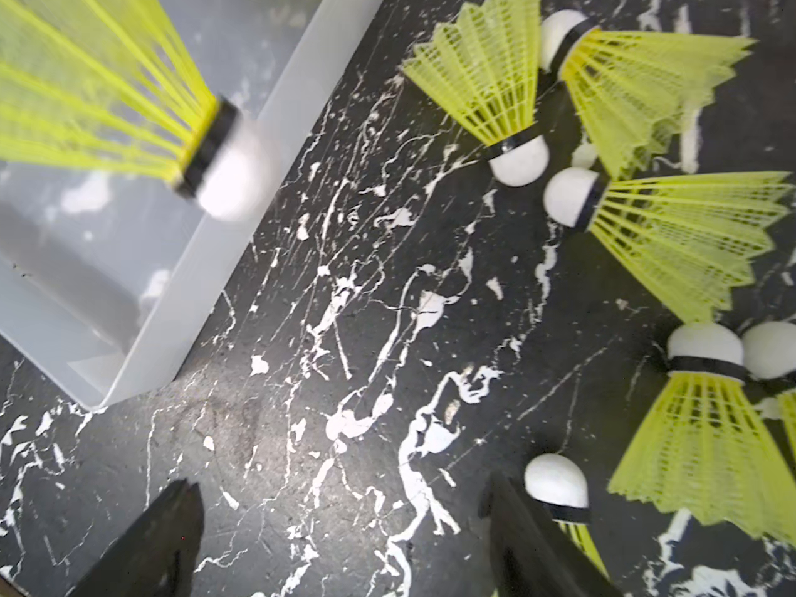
To set a sponge in the same half of the image as the shuttlecock at (681, 230), should the robot put it in the left or right half?
A) left
B) right
Answer: B
If the translucent frosted storage box at (83, 259) is the target, which direction of camera turn would correct the aim, right or left?
A) left
B) right
Answer: A
